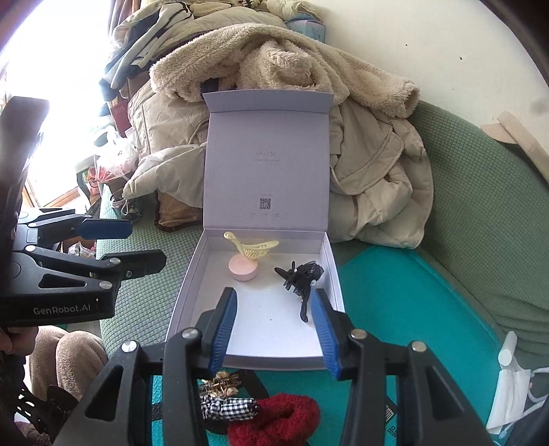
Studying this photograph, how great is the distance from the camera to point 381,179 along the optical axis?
0.393m

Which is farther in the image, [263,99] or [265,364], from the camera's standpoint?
[263,99]

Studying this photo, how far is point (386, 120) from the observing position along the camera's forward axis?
36.7 centimetres

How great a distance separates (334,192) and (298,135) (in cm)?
13.0

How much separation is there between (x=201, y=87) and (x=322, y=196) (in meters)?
0.342

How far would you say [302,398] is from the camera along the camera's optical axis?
0.190 metres

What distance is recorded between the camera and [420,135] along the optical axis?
1.161 feet

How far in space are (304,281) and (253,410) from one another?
7.80 inches

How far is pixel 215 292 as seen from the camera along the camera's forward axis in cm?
33.8

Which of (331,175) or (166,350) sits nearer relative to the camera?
(166,350)

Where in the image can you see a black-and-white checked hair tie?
(228,408)

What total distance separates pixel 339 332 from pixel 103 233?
0.649 ft

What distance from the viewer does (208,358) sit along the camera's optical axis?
68mm

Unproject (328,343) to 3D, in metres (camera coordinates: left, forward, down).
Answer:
(-0.024, 0.081, 0.046)

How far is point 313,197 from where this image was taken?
36.4cm

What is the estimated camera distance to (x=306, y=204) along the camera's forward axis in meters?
0.366

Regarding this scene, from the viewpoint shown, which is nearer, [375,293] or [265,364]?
[265,364]

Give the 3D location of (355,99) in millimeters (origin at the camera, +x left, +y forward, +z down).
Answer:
(-195, 391, -325)

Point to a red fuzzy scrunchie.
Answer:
(275, 420)

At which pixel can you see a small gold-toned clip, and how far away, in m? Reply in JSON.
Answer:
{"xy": [220, 383], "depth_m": 0.209}
